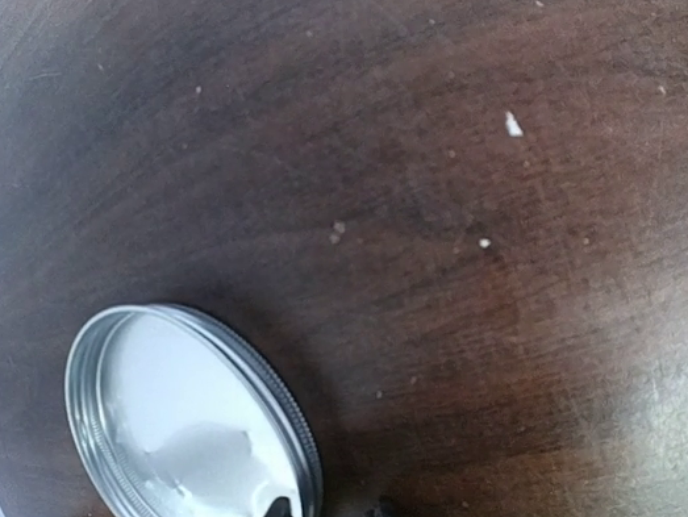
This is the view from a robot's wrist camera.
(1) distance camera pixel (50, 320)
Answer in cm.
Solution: 13.9 centimetres.
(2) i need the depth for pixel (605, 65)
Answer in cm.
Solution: 6.4 centimetres.
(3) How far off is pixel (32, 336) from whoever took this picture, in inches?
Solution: 5.8 inches.
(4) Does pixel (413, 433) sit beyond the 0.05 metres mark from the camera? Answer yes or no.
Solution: Yes.
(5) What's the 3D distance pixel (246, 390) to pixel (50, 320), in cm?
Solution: 9.6 centimetres.
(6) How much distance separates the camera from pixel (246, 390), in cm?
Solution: 9.7 centimetres.
